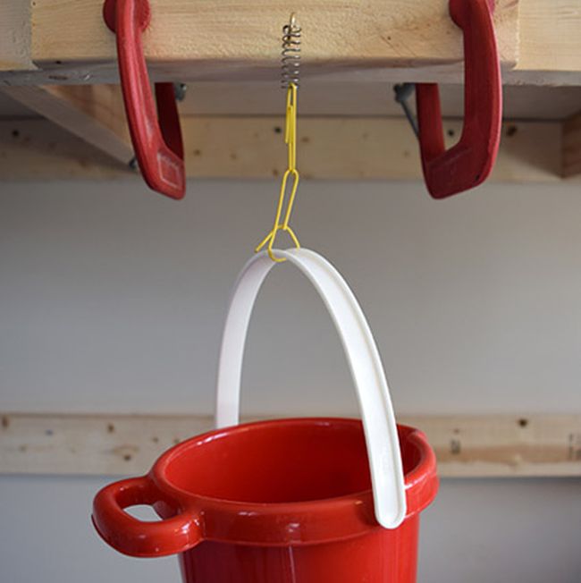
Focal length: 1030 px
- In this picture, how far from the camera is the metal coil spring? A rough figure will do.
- 0.59 m
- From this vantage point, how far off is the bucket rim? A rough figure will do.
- 0.54 m
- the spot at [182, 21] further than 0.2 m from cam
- yes
